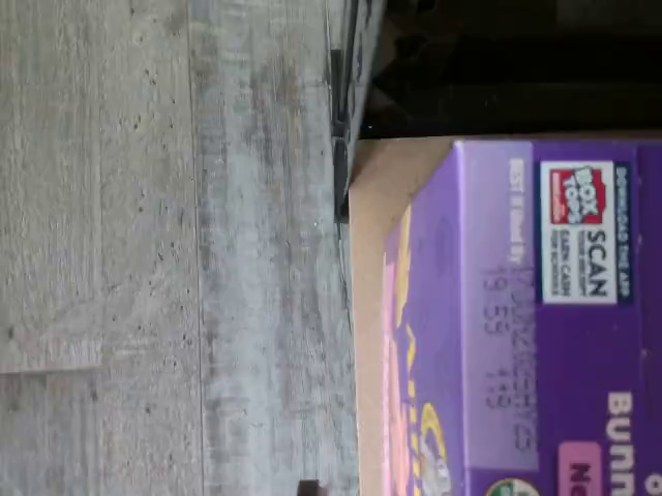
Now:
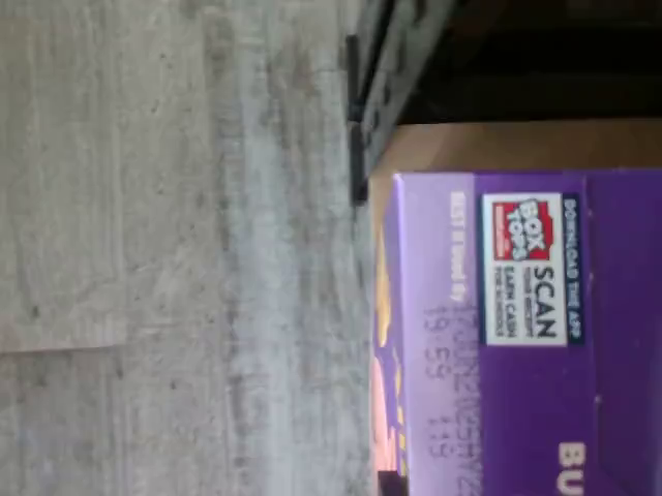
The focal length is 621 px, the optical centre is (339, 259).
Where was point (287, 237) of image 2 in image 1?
[269, 254]
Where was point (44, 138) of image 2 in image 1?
[25, 155]
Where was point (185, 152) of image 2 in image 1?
[167, 169]
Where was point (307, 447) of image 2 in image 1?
[288, 476]
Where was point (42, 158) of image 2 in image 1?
[22, 175]
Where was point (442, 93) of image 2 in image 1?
[416, 103]
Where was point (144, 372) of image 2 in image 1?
[119, 395]
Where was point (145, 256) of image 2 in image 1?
[123, 275]
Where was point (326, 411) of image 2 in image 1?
[308, 438]
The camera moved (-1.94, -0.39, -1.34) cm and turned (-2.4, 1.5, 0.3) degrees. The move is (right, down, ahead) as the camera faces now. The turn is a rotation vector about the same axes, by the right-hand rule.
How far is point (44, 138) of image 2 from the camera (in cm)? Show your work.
In image 1: (25, 155)
Lens distortion: small
Corrected for the turn = (25, 155) rotated by (2.4, -1.5, -0.3) degrees = (1, 128)
Disparity in x = 1 − 44 = -43 px
Pixels from centre = 1 − 339 = -338 px
Depth = (focal length × move right − pixels from centre × move ahead) / disparity = (621 × (-1.94) − (-338) × (-1.34)) / (-43) = (-1204.74 − 452.92) / (-43) = -1657.66 / (-43) = 38.6 cm
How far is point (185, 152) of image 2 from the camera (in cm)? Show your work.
In image 1: (167, 169)
Lens distortion: small
Corrected for the turn = (167, 169) rotated by (2.4, -1.5, -0.3) degrees = (148, 142)
Disparity in x = 148 − 185 = -37 px
Pixels from centre = 148 − 339 = -191 px
Depth = (focal length × move right − pixels from centre × move ahead) / disparity = (621 × (-1.94) − (-191) × (-1.34)) / (-37) = (-1204.74 − 255.94) / (-37) = -1460.68 / (-37) = 39.5 cm
